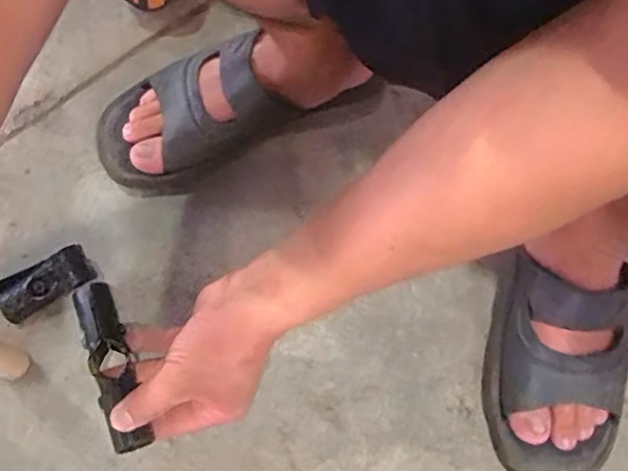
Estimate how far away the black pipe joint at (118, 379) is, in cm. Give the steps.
Edge pixels: (88, 282), (135, 450)
Real size ≈ 13.7 cm
Size in pixels = √((135 − 88)² + (450 − 282)²) = 174 px
Focal length ≈ 600 px
Depth = focal length × real size ÷ size in pixels = 600 × 13.7 ÷ 174 = 47.2 cm
